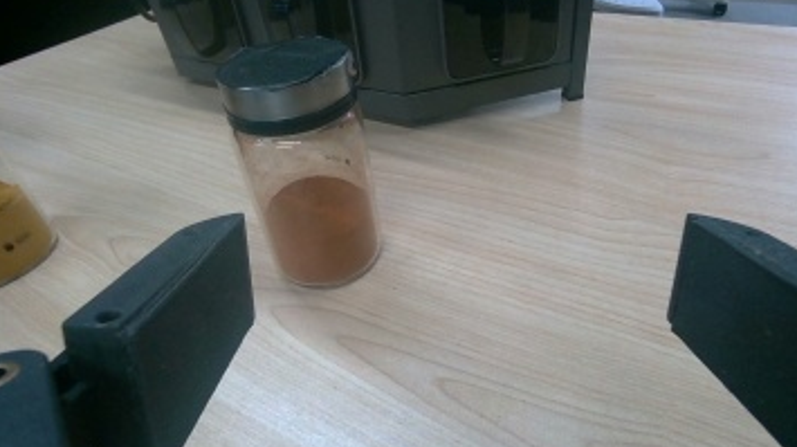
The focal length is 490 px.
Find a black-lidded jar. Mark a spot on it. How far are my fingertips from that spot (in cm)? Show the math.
Where the fingertips would meet: pixel (455, 231), depth ≈ 11.2 cm
Black-lidded jar: pixel (304, 169), depth ≈ 20.2 cm
Forward = object depth - fingertip depth = 20.2 - 11.2 = 9.0 cm
Right of the fingertips ≈ -5.5 cm
Down from the fingertips ≈ -2.0 cm
Distance = √(forward² + right² + down²) = √(9.0² + (-5.5)² + (-2.0)²) = 10.7 cm
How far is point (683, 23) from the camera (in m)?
0.49
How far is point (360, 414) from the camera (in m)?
0.18
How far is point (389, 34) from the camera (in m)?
0.31
